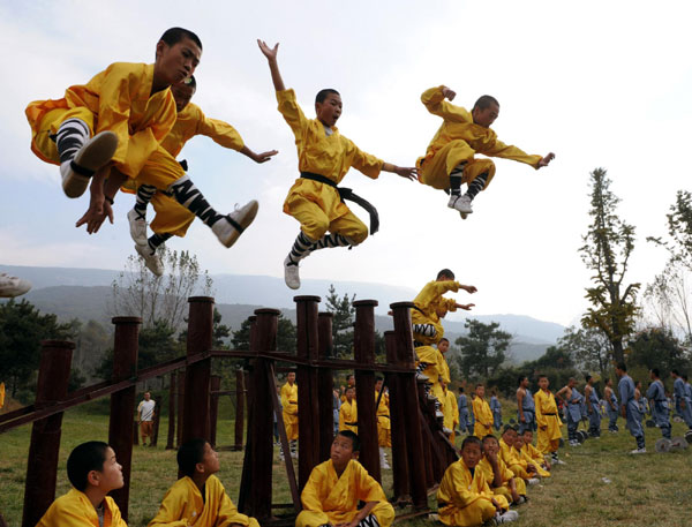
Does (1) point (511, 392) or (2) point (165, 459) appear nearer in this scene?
(2) point (165, 459)

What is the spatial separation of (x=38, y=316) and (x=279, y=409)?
23062 mm

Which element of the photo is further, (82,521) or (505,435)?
(505,435)

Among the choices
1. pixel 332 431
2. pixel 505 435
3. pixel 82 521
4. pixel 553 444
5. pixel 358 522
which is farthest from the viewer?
pixel 553 444

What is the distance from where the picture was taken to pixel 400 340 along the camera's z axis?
242 inches

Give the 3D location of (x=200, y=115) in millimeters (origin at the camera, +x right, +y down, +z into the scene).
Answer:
(-1365, -1381, 5129)

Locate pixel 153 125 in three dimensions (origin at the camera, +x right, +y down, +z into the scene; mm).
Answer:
(-1431, -1031, 4086)

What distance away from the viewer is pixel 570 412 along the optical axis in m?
14.6

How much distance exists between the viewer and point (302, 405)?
5258 mm

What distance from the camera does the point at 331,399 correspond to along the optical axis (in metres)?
5.55

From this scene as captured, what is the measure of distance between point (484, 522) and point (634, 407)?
7.97 metres

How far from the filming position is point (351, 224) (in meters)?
5.53

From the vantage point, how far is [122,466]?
3.96 m

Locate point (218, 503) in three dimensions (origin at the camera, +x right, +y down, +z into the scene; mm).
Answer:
(-977, 1839, 4203)

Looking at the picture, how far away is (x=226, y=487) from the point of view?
7.88 meters

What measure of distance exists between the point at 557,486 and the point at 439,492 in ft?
10.5

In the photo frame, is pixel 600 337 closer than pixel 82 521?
No

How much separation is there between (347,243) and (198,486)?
2692 mm

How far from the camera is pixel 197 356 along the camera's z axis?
15.0 feet

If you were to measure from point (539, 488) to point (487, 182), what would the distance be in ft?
15.0

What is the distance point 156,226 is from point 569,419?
512 inches

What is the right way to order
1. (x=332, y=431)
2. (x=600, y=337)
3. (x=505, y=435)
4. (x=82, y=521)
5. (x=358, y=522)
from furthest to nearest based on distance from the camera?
(x=600, y=337) → (x=505, y=435) → (x=332, y=431) → (x=358, y=522) → (x=82, y=521)

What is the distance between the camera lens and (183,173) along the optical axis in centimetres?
436
